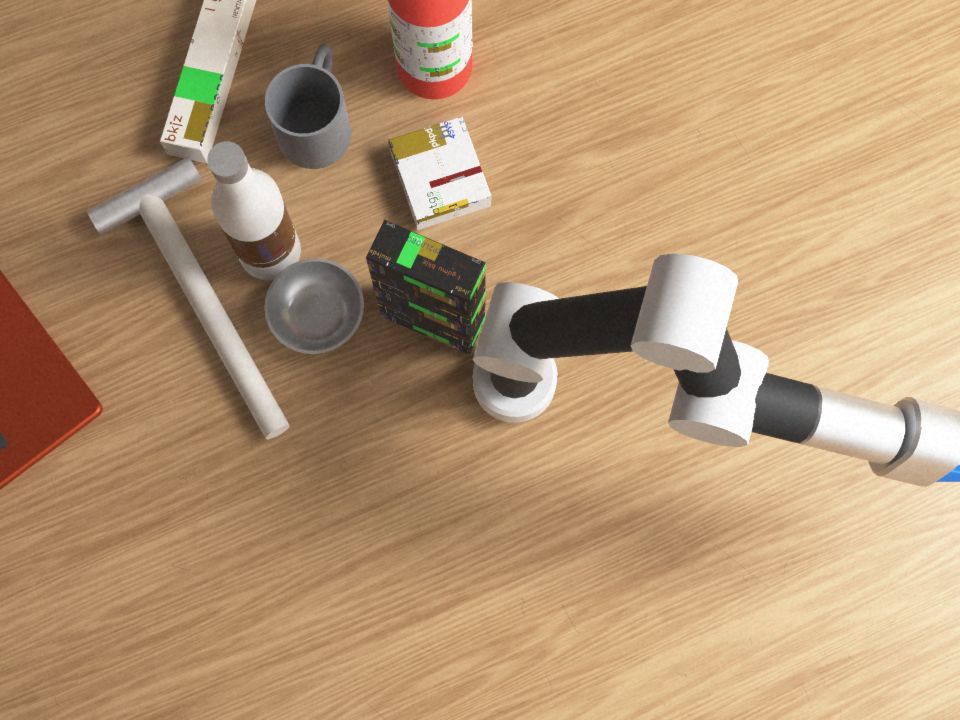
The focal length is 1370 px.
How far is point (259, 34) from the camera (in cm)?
137.9
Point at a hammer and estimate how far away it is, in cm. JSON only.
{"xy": [192, 281], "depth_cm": 129.0}
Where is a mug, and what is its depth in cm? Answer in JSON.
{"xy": [309, 111], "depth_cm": 135.4}
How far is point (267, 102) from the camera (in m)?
1.275
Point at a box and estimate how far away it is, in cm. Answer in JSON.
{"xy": [440, 173], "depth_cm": 131.0}
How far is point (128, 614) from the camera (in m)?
1.241
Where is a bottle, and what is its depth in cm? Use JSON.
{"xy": [251, 213], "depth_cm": 116.4}
